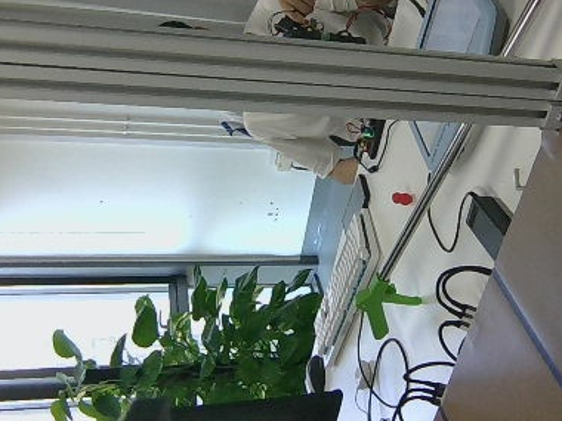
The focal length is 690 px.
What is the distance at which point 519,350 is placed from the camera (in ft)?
2.46

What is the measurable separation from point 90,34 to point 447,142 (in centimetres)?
61.5

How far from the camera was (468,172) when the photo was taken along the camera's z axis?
3.320ft

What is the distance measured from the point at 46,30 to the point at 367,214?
0.98 metres

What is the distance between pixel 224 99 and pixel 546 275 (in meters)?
0.38

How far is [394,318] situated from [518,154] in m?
0.50

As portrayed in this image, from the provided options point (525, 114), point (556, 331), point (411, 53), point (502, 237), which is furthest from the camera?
point (502, 237)

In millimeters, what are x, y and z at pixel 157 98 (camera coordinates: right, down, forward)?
(-102, -93, 571)

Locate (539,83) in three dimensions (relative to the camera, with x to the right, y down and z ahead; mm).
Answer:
(242, -119, 626)

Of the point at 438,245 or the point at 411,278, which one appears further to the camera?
the point at 411,278

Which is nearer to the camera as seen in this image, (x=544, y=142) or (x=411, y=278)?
(x=544, y=142)

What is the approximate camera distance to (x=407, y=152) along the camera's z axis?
4.045ft

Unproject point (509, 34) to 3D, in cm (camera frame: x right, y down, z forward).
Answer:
(30.9, -23.8, 90.0)

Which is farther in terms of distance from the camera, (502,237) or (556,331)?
(502,237)

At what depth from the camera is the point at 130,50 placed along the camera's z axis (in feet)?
1.80

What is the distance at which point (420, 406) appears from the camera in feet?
3.64

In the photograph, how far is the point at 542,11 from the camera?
82.7 cm

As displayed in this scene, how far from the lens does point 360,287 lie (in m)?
1.46

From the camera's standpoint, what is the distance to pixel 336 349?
1624mm

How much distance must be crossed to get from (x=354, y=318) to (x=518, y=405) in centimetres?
78.0

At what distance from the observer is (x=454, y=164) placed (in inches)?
41.61

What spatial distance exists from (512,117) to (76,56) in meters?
0.39

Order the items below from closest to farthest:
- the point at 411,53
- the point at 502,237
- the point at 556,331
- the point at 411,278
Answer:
the point at 411,53, the point at 556,331, the point at 502,237, the point at 411,278
